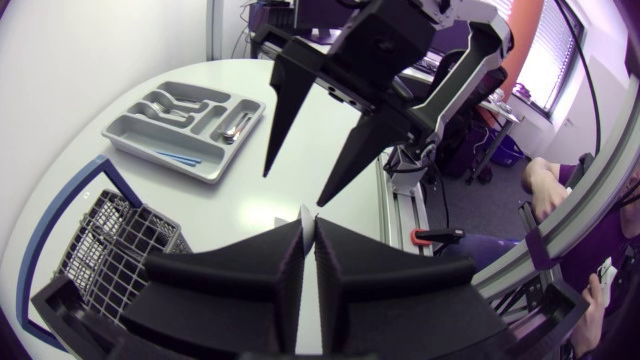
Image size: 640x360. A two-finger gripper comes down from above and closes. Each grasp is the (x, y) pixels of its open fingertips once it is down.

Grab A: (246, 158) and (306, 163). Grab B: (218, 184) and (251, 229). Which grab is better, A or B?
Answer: A

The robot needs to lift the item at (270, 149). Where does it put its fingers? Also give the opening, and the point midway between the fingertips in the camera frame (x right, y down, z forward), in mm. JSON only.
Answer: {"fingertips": [[263, 146], [284, 174]], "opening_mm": 35, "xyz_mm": [-29, -2, 175]}

